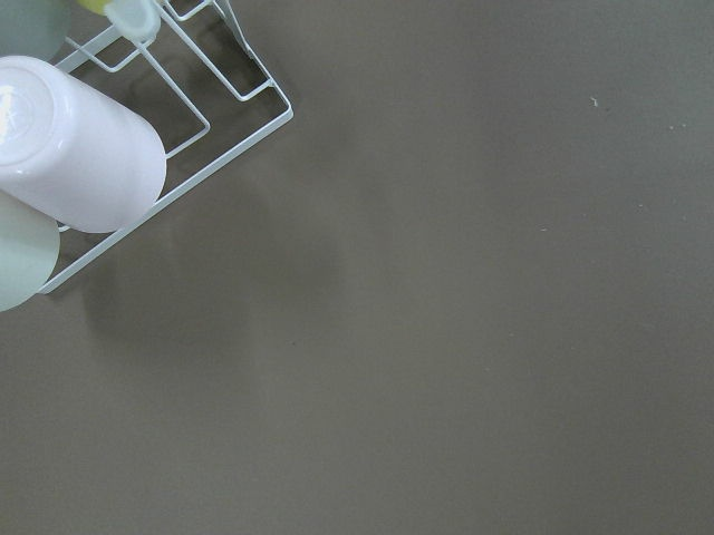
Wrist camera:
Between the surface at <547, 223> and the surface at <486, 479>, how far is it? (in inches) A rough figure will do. The distance is about 7 inches.
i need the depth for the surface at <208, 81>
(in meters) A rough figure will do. Roughly 0.39 meters.
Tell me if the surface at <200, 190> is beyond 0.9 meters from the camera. No.
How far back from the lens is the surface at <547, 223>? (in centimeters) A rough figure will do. It's 38 centimeters away.
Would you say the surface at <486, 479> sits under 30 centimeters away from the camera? No.
